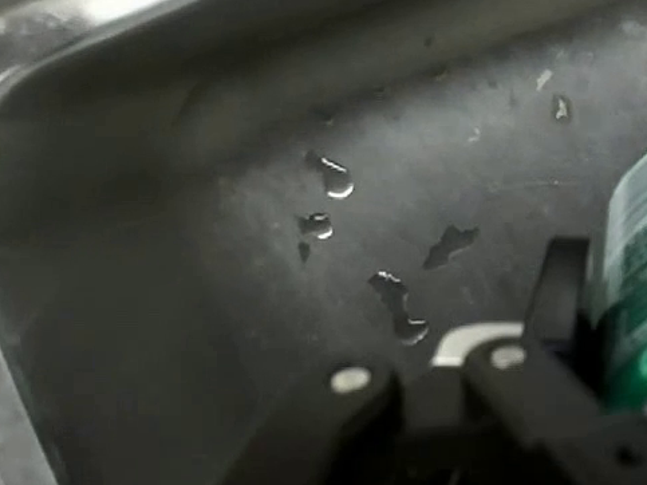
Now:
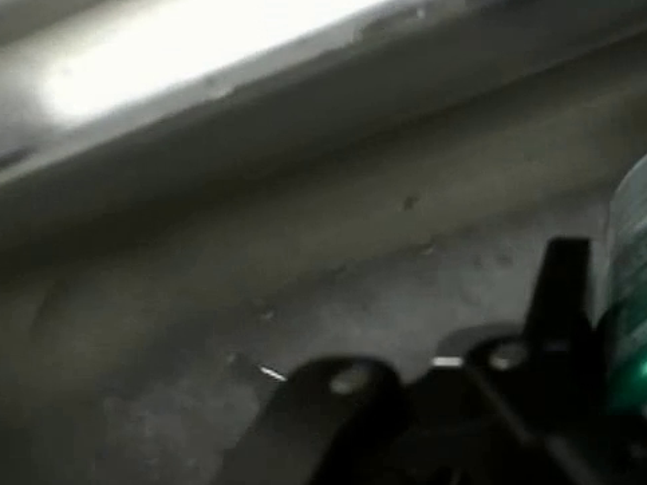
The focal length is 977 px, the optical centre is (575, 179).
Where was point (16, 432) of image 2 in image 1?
[166, 191]
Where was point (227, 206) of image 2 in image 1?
[303, 43]
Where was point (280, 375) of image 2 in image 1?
[338, 163]
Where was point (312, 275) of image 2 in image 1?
[361, 93]
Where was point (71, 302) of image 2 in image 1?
[198, 107]
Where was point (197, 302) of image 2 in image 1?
[282, 111]
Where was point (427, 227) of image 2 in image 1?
[440, 59]
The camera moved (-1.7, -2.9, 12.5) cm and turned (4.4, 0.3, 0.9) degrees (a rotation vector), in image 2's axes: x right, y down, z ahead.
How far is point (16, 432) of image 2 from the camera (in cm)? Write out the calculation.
In image 1: (166, 191)
Lens distortion: small
Without the rotation = (166, 191) rotated by (-4.4, -0.3, -0.9) degrees = (159, 273)
Shift in y = 273 - 432 = -159 px
Pixels from centre = 273 - 179 = 94 px
Depth = (focal length * move down - pixels from centre * move ahead) / shift = (977 * (-2.9) - 94 * 12.5) / (-159) = (-2833.3 - 1175) / (-159) = -4008.3 / (-159) = 25.2 cm
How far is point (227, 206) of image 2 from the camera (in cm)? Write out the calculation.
In image 1: (303, 43)
Lens distortion: small
Without the rotation = (303, 43) rotated by (-4.4, -0.3, -0.9) degrees = (298, 123)
Shift in y = 123 - 206 = -83 px
Pixels from centre = 123 - 179 = -56 px
Depth = (focal length * move down - pixels from centre * move ahead) / shift = (977 * (-2.9) - (-56) * 12.5) / (-83) = (-2833.3 - (-700)) / (-83) = -2133.3 / (-83) = 25.7 cm
